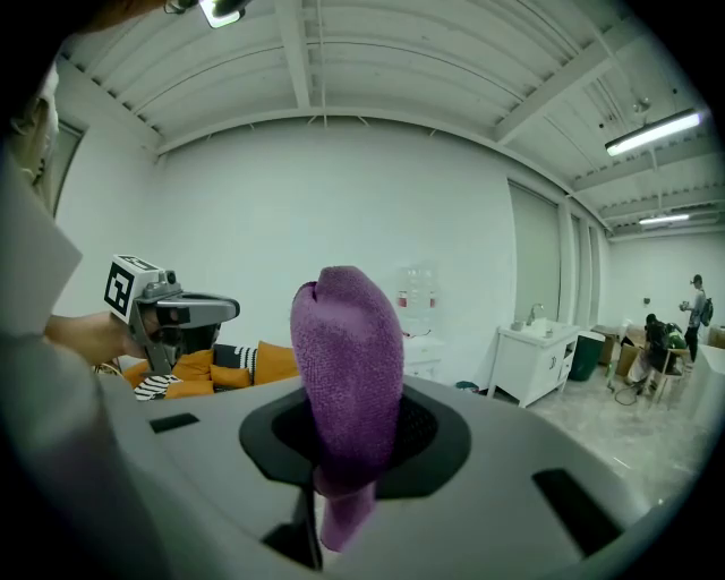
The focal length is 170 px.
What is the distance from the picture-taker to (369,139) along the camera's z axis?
1.369 m

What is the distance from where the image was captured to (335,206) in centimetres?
134.0

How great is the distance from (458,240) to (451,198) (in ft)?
1.423

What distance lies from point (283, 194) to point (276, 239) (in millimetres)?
408

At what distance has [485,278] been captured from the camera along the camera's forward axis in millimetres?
1536

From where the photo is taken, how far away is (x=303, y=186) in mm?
1300

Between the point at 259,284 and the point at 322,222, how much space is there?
28.40 inches

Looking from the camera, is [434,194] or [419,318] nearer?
[419,318]

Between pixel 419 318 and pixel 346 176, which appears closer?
pixel 419 318

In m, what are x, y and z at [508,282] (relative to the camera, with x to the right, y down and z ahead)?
(1.608, -0.064, 1.589)

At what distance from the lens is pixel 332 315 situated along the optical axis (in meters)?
0.070

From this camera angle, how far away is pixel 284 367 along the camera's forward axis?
110.5cm

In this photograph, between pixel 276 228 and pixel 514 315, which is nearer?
pixel 276 228

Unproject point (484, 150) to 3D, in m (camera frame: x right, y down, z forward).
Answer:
(1.527, -1.764, 1.555)

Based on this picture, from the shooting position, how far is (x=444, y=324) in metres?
1.471

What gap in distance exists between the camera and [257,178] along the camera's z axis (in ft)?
4.072

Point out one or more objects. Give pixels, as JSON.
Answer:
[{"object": "purple terry cloth", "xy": [346, 374]}]

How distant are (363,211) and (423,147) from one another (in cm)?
103.0
